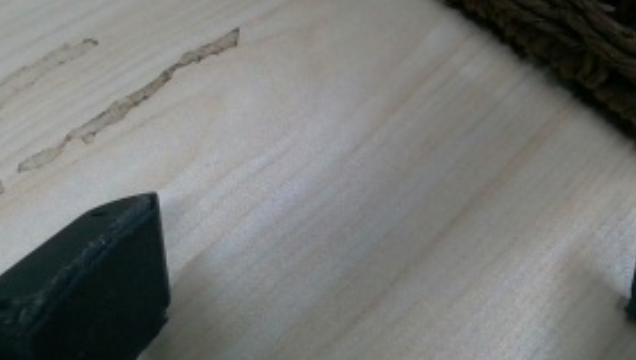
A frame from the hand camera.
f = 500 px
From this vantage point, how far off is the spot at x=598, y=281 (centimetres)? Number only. 9.9
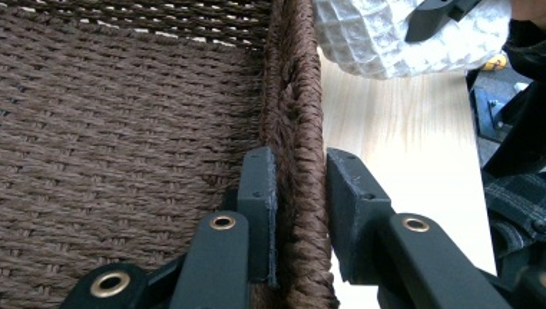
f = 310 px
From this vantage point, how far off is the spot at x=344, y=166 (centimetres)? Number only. 9.1
